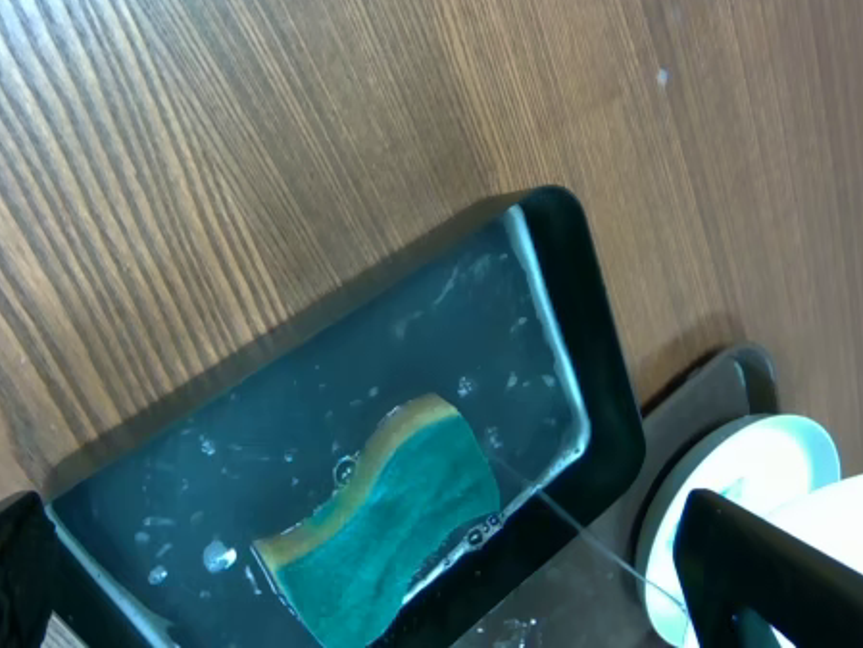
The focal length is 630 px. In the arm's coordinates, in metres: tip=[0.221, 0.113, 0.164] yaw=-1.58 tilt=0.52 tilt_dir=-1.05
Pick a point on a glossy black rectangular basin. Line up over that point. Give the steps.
Glossy black rectangular basin: at (602, 372)
Spot straight below the gripper: (169, 304)
Gap right in the image ~ 0.219 m
Gap up in the image ~ -0.050 m
Image right, in the arm's axes = (cos(yaw), sin(yaw)) = (cos(-1.58), sin(-1.58)) = (-0.009, -1.000)
Image up, in the arm's axes = (-sin(yaw), cos(yaw)) = (1.000, -0.009)
Move = gap right * image right + gap up * image up = 0.219 * (-0.009, -1.000) + (-0.050) * (1.000, -0.009) = (-0.052, -0.219) m
New position = tip + move = (0.221, 0.113) + (-0.052, -0.219) = (0.169, -0.106) m
Distance to move = sqrt((-0.052)**2 + (-0.219)**2) = 0.225 m
Lined up before the move (within 0.02 m)? 0.225 >= 0.02, so no
